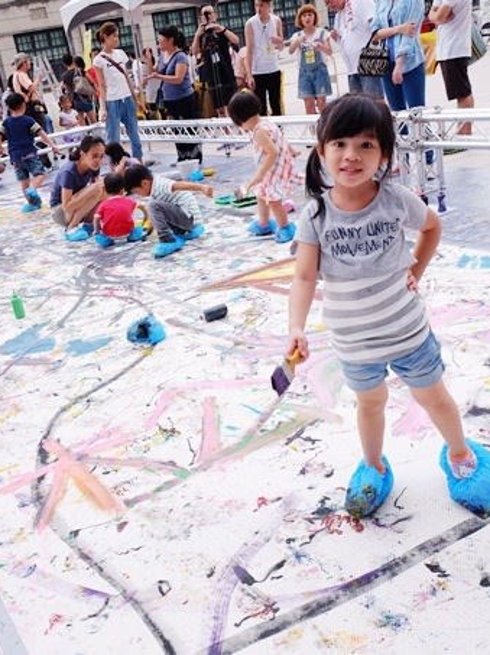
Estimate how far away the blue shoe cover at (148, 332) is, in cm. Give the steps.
Endpoints: (126, 331), (165, 331)
Actual span ≈ 22.1 cm
Span in the image = 165 - 126 = 39 px
Focal length ≈ 700 px
Depth = focal length * actual span / span in the image = 700 * 22.1 / 39 = 396.7 cm
